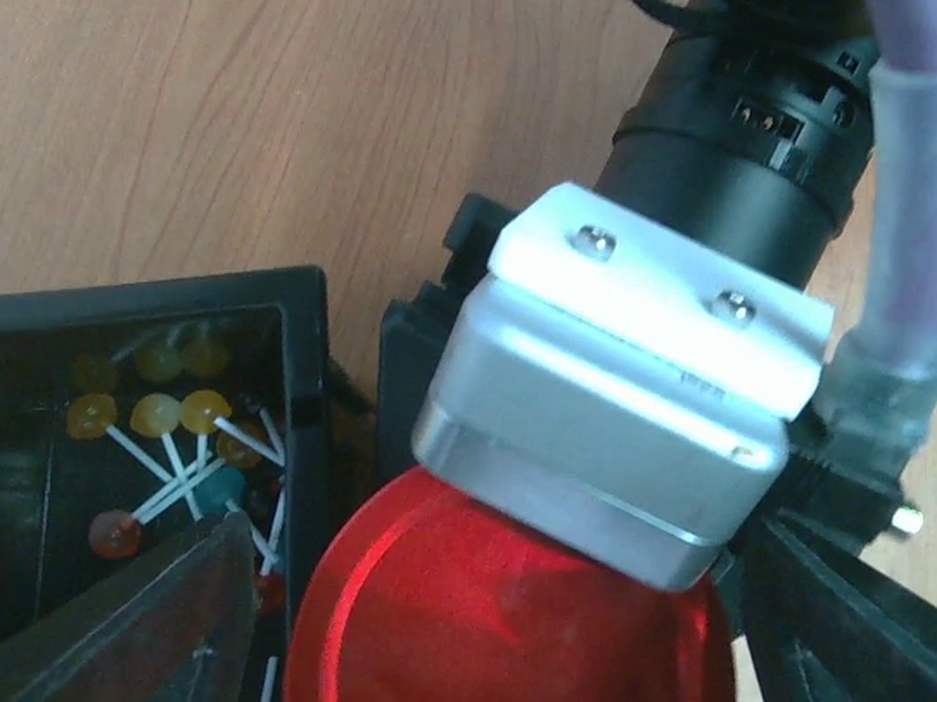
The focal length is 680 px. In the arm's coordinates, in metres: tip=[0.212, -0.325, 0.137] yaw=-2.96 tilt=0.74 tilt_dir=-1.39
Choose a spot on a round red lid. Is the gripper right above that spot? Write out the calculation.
Round red lid: at (445, 614)
Where the gripper would land: (499, 558)
Offset right in the image ≈ -0.008 m
Offset up in the image ≈ -0.008 m
Image right, in the arm's axes = (cos(yaw), sin(yaw)) = (cos(-2.96), sin(-2.96)) = (-0.984, -0.181)
Image up, in the arm's axes = (-sin(yaw), cos(yaw)) = (0.181, -0.984)
Move = offset right * image right + offset up * image up = -0.008 * (-0.984, -0.181) + (-0.008) * (0.181, -0.984) = (0.006, 0.009) m
Target = tip + move = (0.212, -0.325) + (0.006, 0.009) = (0.218, -0.316) m
Distance to move = sqrt(0.006^2 + 0.009^2) = 0.011 m
Lined up (within 0.02 m)? 0.011 < 0.02, so yes
